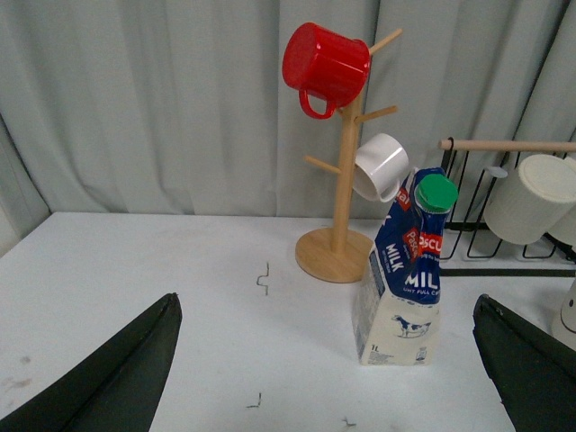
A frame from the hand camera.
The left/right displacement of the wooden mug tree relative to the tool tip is 54 millimeters to the right.
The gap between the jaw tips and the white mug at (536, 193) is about 417 millimeters.
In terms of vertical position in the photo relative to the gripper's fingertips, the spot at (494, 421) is further down.
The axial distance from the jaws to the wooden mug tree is 353 millimeters.
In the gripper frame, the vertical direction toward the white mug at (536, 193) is down.
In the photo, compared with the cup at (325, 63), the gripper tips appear lower.
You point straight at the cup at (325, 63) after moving 28 millimeters to the right and 28 millimeters up.
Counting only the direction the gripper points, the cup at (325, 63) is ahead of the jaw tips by 303 millimeters.
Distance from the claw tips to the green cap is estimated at 216 millimeters.
